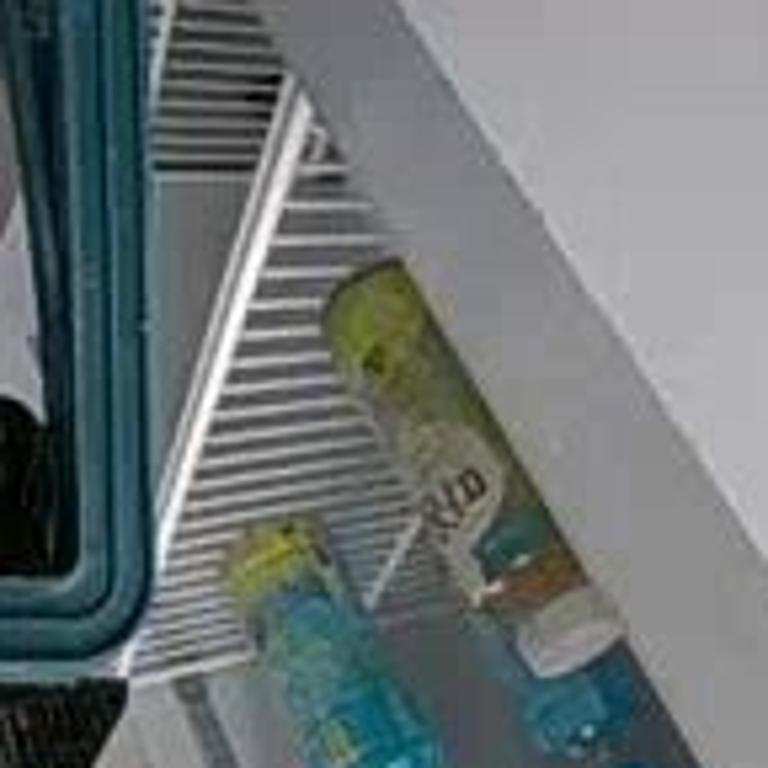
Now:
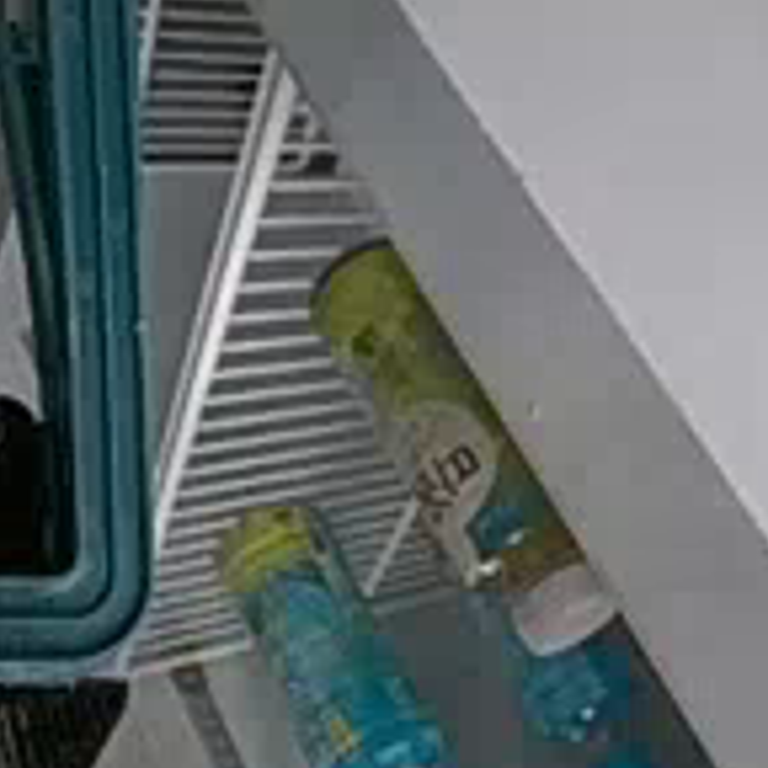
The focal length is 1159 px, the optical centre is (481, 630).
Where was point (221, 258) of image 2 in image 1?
[234, 272]
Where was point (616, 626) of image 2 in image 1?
[619, 649]
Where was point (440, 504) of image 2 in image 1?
[446, 525]
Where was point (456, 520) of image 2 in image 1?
[462, 540]
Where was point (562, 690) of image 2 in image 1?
[563, 710]
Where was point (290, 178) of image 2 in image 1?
[304, 197]
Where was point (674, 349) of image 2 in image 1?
[678, 374]
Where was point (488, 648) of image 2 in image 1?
[490, 667]
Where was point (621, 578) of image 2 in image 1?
[622, 600]
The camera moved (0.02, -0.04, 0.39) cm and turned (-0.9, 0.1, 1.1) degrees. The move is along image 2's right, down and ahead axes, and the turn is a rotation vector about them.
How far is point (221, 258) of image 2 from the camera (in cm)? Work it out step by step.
Match in image 1: (234, 272)
Lens distortion: small
Without the rotation = (234, 272) rotated by (0.9, -0.1, -1.1) degrees = (224, 257)
Disparity in x = 224 − 221 = 3 px, too small to triangulate
Depth by eye ≈ 46.3 cm
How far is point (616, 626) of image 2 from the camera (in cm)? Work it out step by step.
Match in image 1: (619, 649)
Lens distortion: small
Without the rotation = (619, 649) rotated by (0.9, -0.1, -1.1) degrees = (617, 628)
Disparity in y = 628 − 626 = 2 px, too small to triangulate
Depth by eye ≈ 69.9 cm
